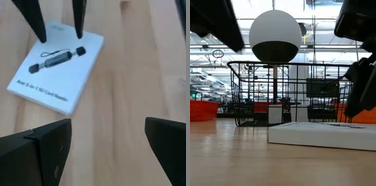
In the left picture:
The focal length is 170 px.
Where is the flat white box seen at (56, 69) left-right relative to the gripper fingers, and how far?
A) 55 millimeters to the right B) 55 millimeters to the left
B

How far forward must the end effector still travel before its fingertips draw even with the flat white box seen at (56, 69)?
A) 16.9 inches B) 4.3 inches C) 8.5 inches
B

